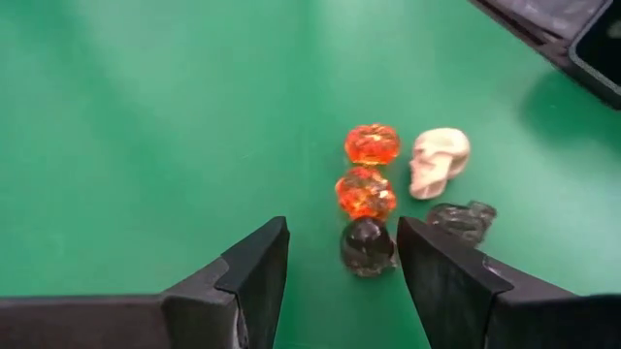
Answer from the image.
Find the depth of the point at (203, 144). Reply in plain English.
=> It's about 150 mm away.
What distance is the point at (547, 45) from the camera at? Reply in plain English.
=> Estimated at 187 mm.
Find the depth of the point at (286, 76). Reply in plain English.
=> Estimated at 176 mm.
At what distance from the camera does the point at (586, 190) appear? Reply in plain English.
=> It's about 139 mm away.
Out of the cream skull at (439, 161) and the point at (557, 306), which is closer in? Reply in plain English.
=> That's the point at (557, 306).
Distance of the point at (531, 211) from the lens? Reply in plain English.
=> Maybe 132 mm.
Give the depth of the point at (33, 157) relative to the camera. Reply in plain English.
=> Maybe 145 mm.
How much is the distance from the point at (531, 211) to the cream skull at (439, 161)? Reply in plain English.
=> The distance is about 50 mm.
